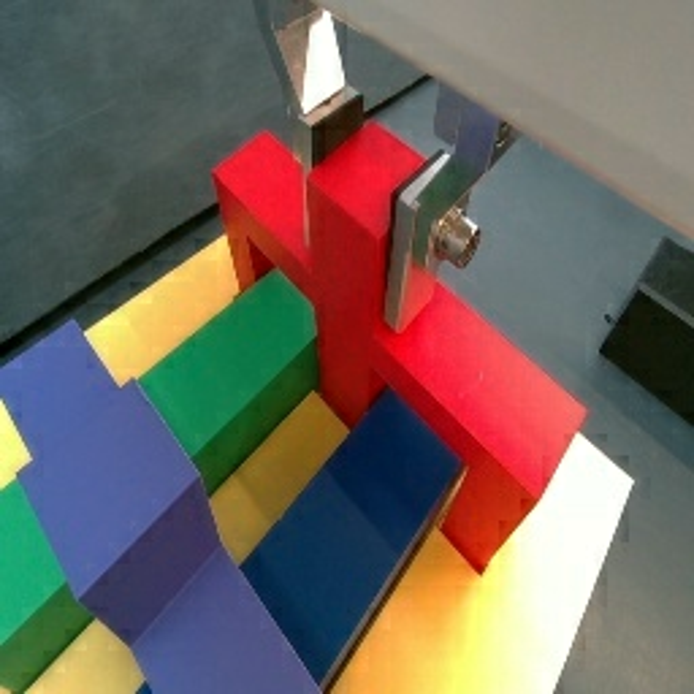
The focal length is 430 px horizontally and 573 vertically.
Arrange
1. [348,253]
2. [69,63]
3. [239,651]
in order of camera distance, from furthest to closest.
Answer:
[69,63]
[348,253]
[239,651]

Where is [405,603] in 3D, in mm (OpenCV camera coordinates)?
(25, 73, 162)

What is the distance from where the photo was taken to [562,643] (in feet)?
0.518

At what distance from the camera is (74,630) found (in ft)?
0.488

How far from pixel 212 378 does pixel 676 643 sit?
0.812 feet

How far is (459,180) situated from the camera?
0.356 ft

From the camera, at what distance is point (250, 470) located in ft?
0.612

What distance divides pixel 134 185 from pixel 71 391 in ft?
0.657

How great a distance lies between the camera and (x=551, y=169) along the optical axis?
0.426 metres

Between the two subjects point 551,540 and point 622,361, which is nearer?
point 551,540

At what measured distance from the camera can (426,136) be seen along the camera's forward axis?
43.5 centimetres

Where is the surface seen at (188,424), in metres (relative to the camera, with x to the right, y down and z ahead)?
(-0.057, 0.021, 0.160)

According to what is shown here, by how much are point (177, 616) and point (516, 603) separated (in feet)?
0.410

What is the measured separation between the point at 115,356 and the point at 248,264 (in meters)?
0.073

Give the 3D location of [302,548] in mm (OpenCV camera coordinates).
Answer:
(-12, 49, 140)

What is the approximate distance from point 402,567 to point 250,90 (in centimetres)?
31.9

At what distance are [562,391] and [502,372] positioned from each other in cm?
1.9

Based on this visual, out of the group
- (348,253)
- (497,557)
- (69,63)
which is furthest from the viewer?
(69,63)

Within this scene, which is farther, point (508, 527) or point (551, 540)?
point (551, 540)

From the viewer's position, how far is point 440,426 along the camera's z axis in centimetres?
14.0

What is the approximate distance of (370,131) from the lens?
14.2cm

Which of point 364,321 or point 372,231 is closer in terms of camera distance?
point 372,231

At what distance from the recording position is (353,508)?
148mm
